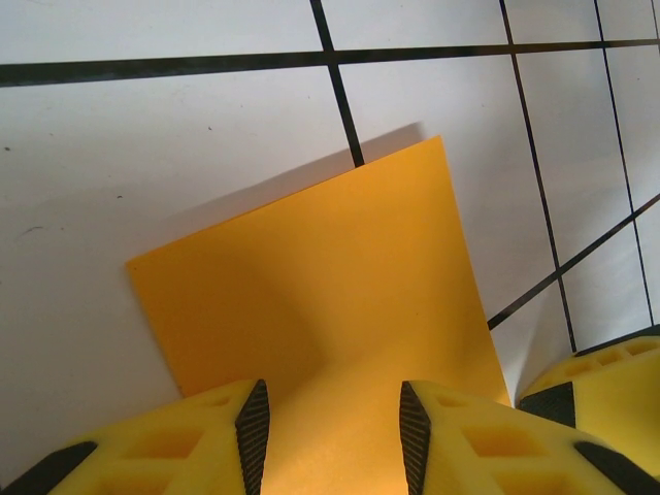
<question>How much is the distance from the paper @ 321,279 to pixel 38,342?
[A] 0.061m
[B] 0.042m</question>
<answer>[A]</answer>
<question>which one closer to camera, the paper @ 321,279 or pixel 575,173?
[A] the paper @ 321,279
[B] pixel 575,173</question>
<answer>[A]</answer>
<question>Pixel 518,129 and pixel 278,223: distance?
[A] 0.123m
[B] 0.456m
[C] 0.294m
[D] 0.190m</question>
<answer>[A]</answer>
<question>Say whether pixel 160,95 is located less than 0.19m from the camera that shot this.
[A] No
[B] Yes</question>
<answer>[B]</answer>
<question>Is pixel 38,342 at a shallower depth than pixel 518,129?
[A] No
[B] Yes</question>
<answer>[B]</answer>
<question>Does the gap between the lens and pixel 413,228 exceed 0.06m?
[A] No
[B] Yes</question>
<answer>[B]</answer>
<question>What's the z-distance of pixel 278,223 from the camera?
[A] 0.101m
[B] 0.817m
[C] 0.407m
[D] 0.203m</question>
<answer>[A]</answer>
